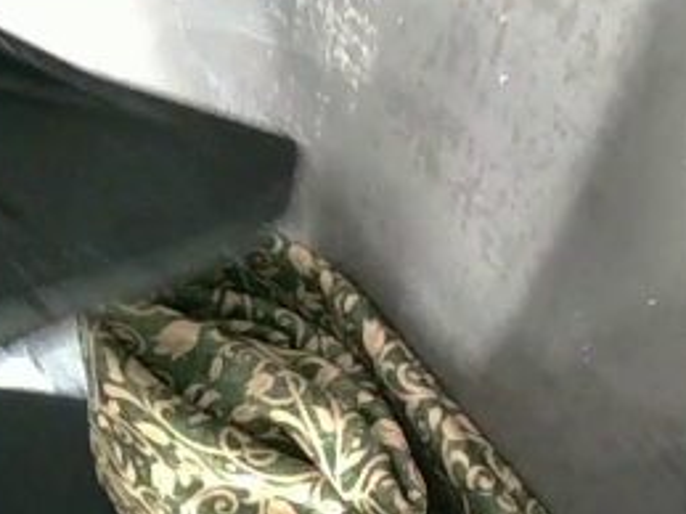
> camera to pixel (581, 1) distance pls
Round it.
9 cm.
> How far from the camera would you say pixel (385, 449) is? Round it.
13 cm.
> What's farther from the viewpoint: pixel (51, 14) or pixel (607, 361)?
Pixel (51, 14).
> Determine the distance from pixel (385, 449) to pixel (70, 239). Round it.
5 cm.
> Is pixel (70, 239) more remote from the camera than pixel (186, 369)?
No.
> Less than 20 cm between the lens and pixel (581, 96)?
Yes.
